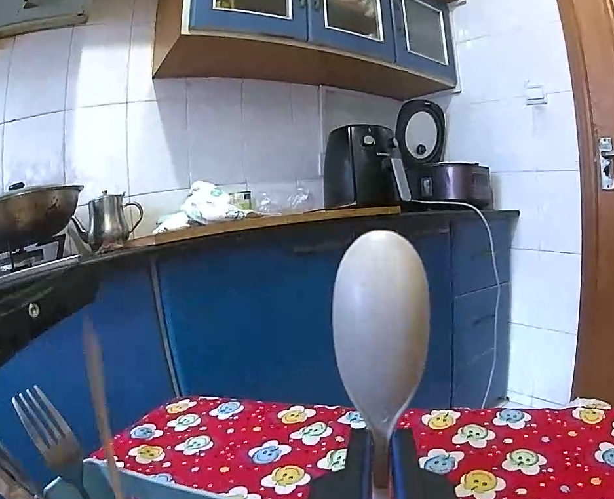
For pixel 277,195 versus pixel 75,284, the deeper object is pixel 277,195.
The distance from the camera to the fork at 48,434 is 16.4cm.
The straight-line distance between the fork at 48,434 and the red flowered tablecloth at 540,473 is 34.7cm.
Along the camera's viewing axis, the red flowered tablecloth at 540,473 is 24.2cm out.
The camera is separated from pixel 466,36 by 143.8cm.
The depth of pixel 143,484 is 15.8cm.
